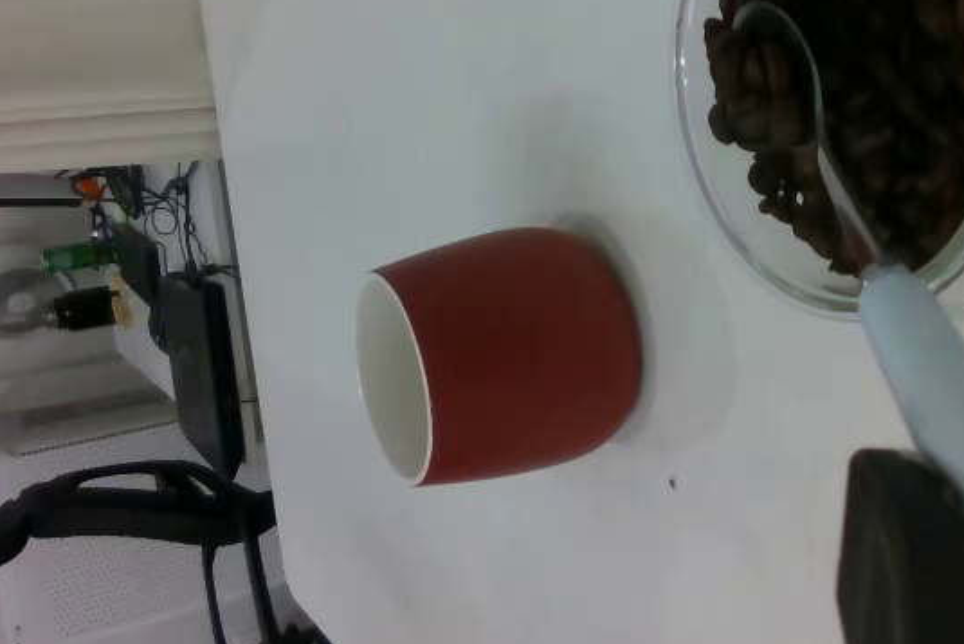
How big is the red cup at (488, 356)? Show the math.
Physical span ~ 11.1 cm
Edge pixels: (361, 385), (634, 324)
Span in the image = sqrt((634 - 361)**2 + (385 - 324)**2) = 280 px
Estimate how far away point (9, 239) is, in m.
2.657
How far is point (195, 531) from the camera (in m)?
2.224
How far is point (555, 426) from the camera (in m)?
0.393
